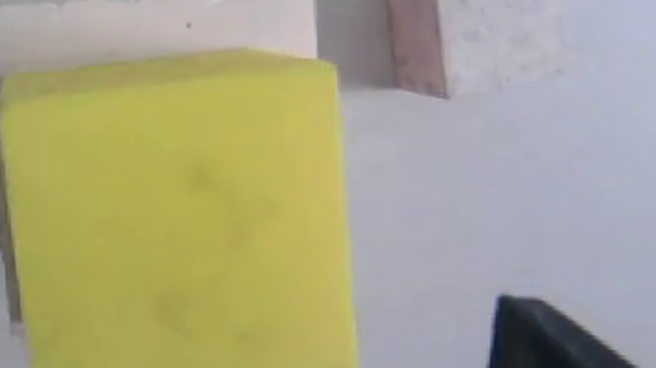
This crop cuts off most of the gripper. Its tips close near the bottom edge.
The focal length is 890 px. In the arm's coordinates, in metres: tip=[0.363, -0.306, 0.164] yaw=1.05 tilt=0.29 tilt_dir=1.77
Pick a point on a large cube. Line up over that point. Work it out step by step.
Large cube: at (177, 183)
Where the gripper would land: (181, 265)
Error right in the picture: about -0.001 m
Error up in the picture: about 0.014 m
Picture right, in the arm's axes = (cos(yaw), sin(yaw)) = (cos(1.05), sin(1.05)) = (0.498, 0.867)
Picture up, in the arm's axes = (-sin(yaw), cos(yaw)) = (-0.867, 0.498)
Move = error right * picture right + error up * picture up = -0.001 * (0.498, 0.867) + 0.014 * (-0.867, 0.498) = (-0.013, 0.006) m
Goal = tip + move = (0.363, -0.306) + (-0.013, 0.006) = (0.350, -0.300) m
Length of the move = sqrt((-0.013)^2 + 0.006^2) = 0.014 m
Lined up before the move (within 0.02 m)? 0.014 < 0.02, so yes
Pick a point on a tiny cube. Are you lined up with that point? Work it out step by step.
Tiny cube: at (476, 28)
Where the gripper would land: (181, 265)
Error right in the picture: about 0.109 m
Error up in the picture: about 0.033 m
Picture right, in the arm's axes = (cos(yaw), sin(yaw)) = (cos(1.05), sin(1.05)) = (0.498, 0.867)
Picture up, in the arm's axes = (-sin(yaw), cos(yaw)) = (-0.867, 0.498)
Move = error right * picture right + error up * picture up = 0.109 * (0.498, 0.867) + 0.033 * (-0.867, 0.498) = (0.026, 0.111) m
Goal = tip + move = (0.363, -0.306) + (0.026, 0.111) = (0.389, -0.195) m
Length of the move = sqrt(0.026^2 + 0.111^2) = 0.114 m
Lined up (within 0.02 m)? 0.114 >= 0.02, so no
